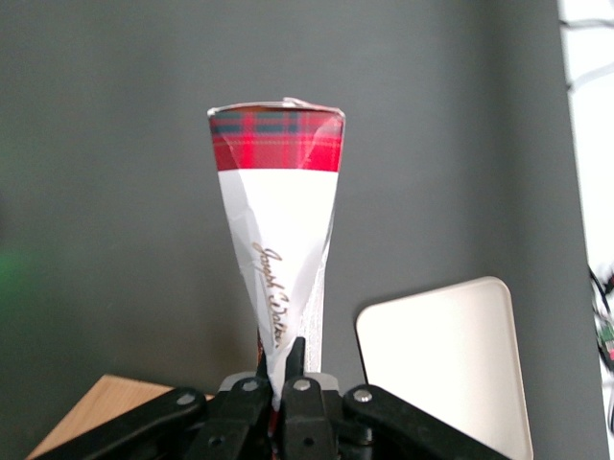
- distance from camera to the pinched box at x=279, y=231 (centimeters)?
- Roughly 12.0 cm from the viewpoint.
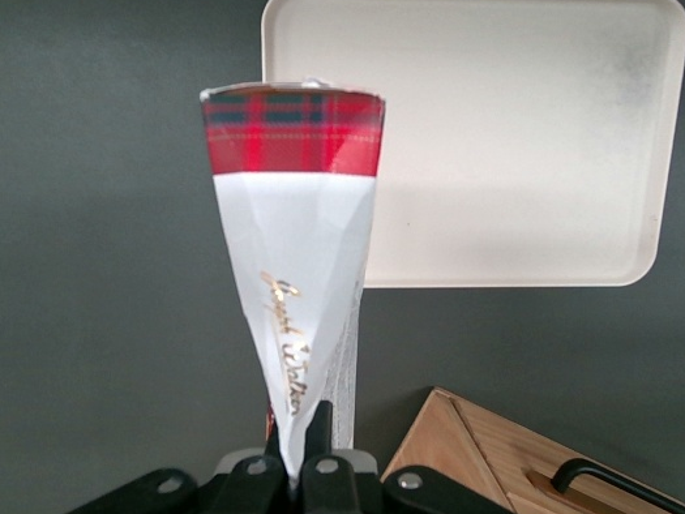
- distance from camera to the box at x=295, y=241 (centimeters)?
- Roughly 12.2 cm from the viewpoint.
